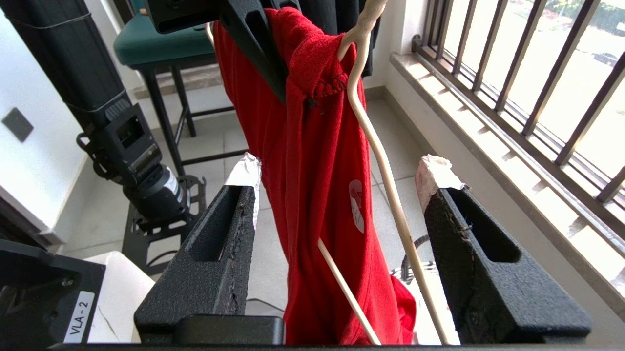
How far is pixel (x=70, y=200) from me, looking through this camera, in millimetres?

1265 mm

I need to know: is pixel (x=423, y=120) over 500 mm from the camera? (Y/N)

Y

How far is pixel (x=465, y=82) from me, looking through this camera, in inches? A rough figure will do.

44 in

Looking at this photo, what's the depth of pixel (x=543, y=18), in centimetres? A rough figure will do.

79 cm

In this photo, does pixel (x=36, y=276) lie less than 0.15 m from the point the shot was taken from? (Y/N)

N

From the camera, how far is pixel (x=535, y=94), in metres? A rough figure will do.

0.88 m

